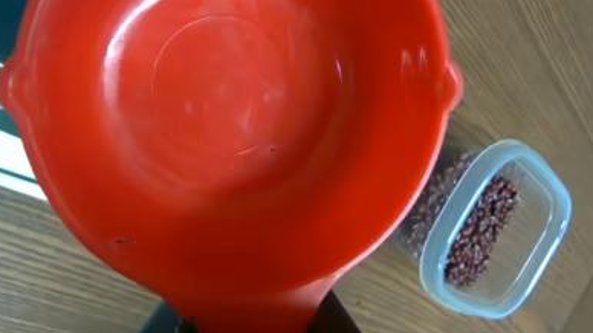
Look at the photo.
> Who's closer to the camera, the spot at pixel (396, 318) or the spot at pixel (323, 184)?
the spot at pixel (323, 184)
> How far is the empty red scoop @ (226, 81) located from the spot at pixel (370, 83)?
2.8 centimeters
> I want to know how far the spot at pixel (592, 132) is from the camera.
57.2 centimeters
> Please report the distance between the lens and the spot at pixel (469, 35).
37.5 centimeters
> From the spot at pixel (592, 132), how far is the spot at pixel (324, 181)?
57.5 centimeters
